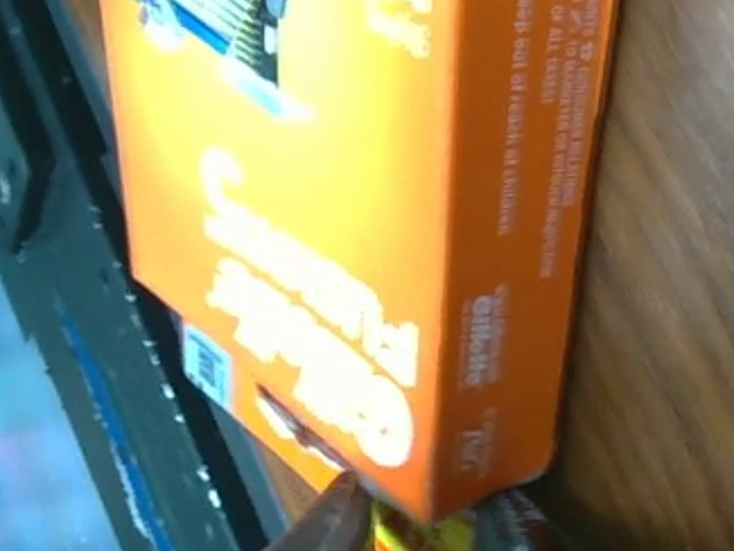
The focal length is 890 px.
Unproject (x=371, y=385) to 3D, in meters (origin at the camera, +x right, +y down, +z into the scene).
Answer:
(0.001, 0.016, 0.126)

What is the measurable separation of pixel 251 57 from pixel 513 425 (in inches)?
2.54

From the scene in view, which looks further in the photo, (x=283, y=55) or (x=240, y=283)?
(x=240, y=283)

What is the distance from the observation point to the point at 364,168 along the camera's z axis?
4.56 inches

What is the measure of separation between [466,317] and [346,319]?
2.2 centimetres

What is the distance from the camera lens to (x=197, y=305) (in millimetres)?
172

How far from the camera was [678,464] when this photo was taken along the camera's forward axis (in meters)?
0.114

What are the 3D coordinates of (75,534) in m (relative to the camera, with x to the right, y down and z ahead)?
(-0.136, 0.121, 0.412)

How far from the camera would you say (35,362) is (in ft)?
1.264

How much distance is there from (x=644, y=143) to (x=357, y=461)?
0.062 meters

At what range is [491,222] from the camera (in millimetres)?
108

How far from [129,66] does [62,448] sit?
0.261 metres

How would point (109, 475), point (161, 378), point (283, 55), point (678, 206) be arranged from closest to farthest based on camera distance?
point (678, 206) → point (283, 55) → point (161, 378) → point (109, 475)

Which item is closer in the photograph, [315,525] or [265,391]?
[315,525]

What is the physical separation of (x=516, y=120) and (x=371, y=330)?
0.036 meters

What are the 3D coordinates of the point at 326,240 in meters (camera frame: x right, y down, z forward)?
(-0.006, -0.005, 0.128)

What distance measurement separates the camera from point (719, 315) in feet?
0.341

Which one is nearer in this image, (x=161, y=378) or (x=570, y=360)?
(x=570, y=360)

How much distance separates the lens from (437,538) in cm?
13.8

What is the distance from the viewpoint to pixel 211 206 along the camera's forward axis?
0.512ft

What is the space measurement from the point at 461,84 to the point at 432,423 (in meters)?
0.043

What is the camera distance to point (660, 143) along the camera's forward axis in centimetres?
10.6

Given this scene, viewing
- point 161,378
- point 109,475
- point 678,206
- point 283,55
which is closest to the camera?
point 678,206
